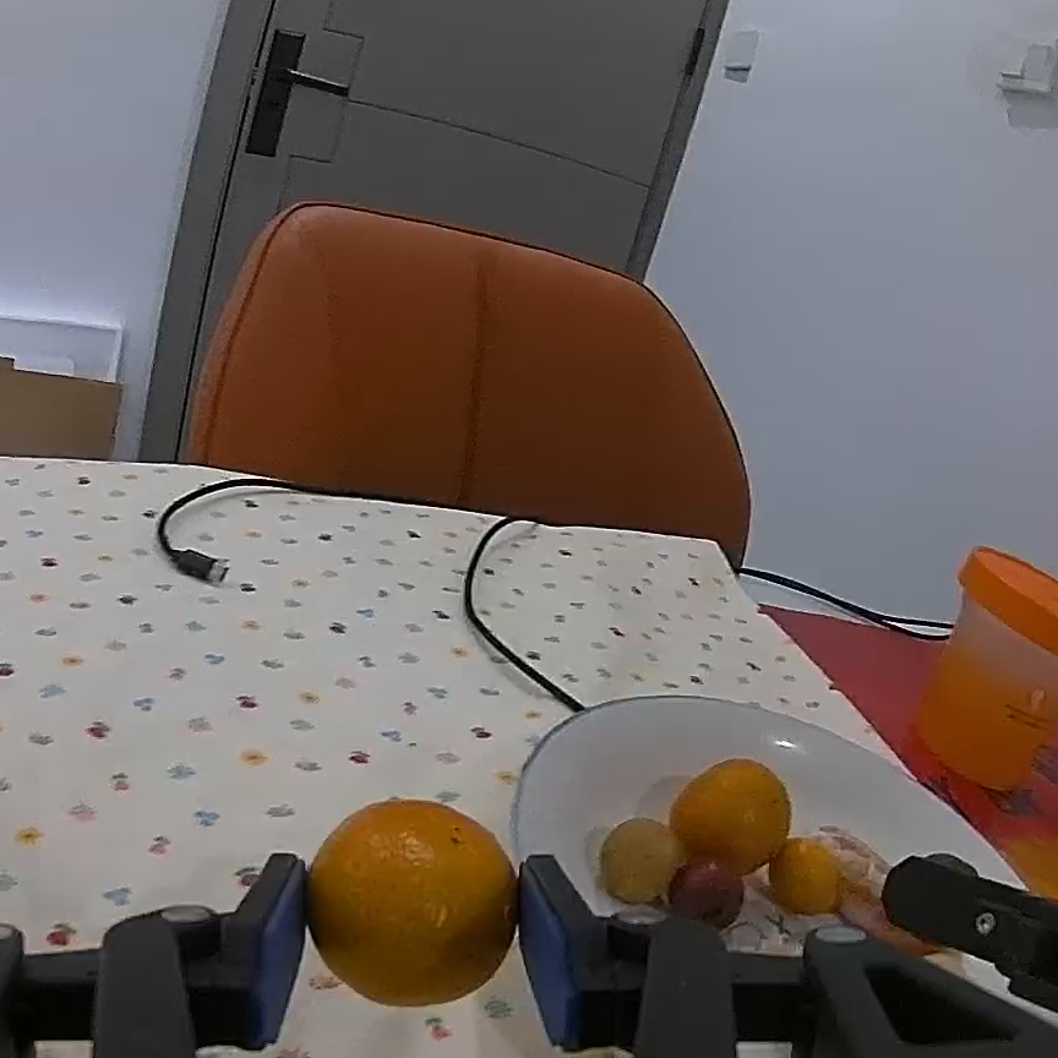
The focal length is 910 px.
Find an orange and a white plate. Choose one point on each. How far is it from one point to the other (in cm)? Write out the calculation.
Orange: pixel (409, 883), depth ≈ 13.4 cm
White plate: pixel (612, 762), depth ≈ 29.8 cm
Gap across the image ≈ 6.6 cm
Depth gap = 29.8 − 13.4 = 16.4 cm
Total distance = √(gap across the image² + depth gap²) = √(6.6² + 16.4²) = 17.7 cm
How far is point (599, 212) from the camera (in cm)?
158.3
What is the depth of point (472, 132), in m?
1.451
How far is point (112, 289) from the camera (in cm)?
147.7
